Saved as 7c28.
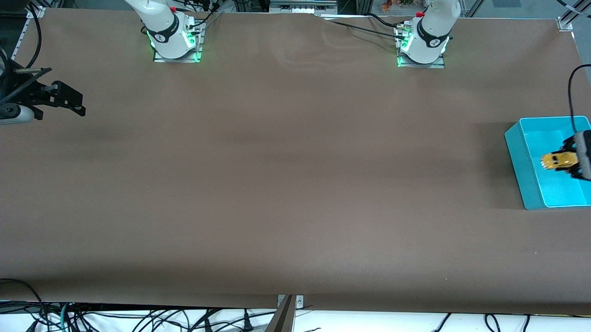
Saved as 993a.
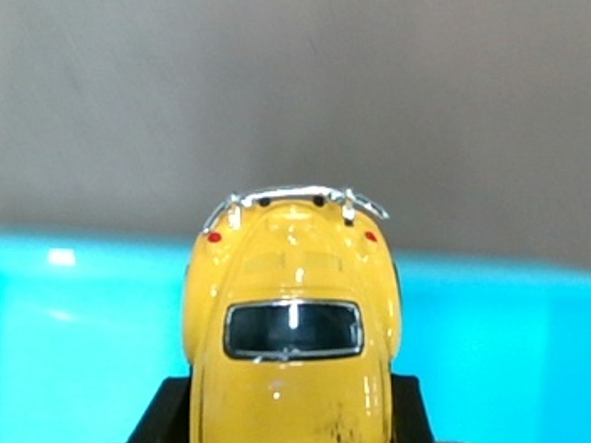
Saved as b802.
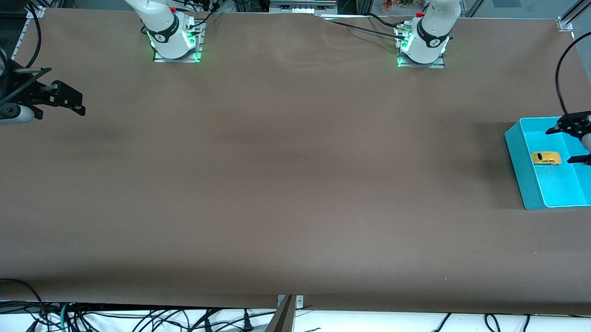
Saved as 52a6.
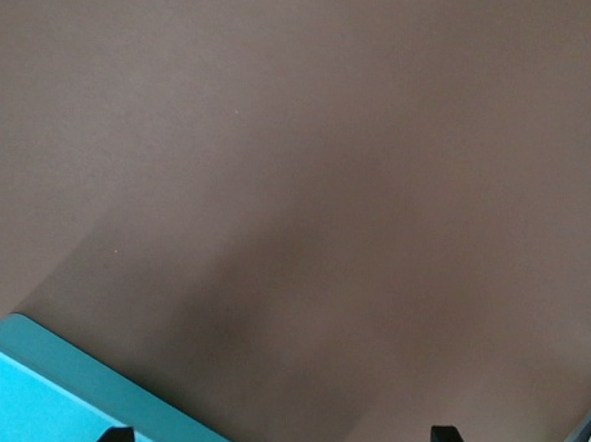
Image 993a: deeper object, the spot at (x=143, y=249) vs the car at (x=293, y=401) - The spot at (x=143, y=249)
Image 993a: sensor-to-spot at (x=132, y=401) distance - 32.6 cm
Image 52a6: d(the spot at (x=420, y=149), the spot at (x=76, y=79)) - 32.5 cm
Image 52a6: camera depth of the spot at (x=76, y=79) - 43.1 cm
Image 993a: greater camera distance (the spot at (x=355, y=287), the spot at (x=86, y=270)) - The spot at (x=86, y=270)
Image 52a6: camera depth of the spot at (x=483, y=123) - 52.5 cm
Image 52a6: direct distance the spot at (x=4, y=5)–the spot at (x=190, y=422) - 38.9 cm
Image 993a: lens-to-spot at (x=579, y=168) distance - 35.5 cm
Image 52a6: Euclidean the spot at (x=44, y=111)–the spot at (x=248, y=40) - 18.4 cm
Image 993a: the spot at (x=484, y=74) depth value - 34.1 cm
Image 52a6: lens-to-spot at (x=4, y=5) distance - 41.4 cm
